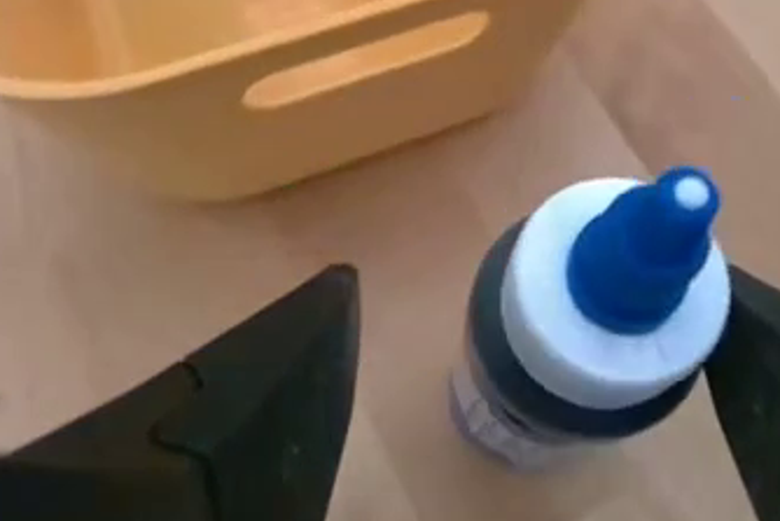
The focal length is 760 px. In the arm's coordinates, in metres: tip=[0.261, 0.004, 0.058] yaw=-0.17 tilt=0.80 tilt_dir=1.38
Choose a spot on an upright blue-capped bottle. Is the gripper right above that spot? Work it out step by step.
Upright blue-capped bottle: pixel (599, 328)
Going straight down, the gripper lands at: (544, 316)
Offset right in the picture ≈ 0.003 m
Offset up in the picture ≈ -0.008 m
Picture right, in the arm's axes = (cos(yaw), sin(yaw)) = (cos(-0.17), sin(-0.17)) = (0.986, -0.169)
Picture up, in the arm's axes = (-sin(yaw), cos(yaw)) = (0.169, 0.986)
Move = offset right × picture right + offset up × picture up = 0.003 × (0.986, -0.169) + (-0.008) × (0.169, 0.986) = (0.002, -0.008) m
New position = tip + move = (0.261, 0.004) + (0.002, -0.008) = (0.263, -0.004) m
Distance to move = √(0.002² + (-0.008)²) = 0.008 m
Lined up (within 0.02 m)? 0.008 < 0.02, so yes
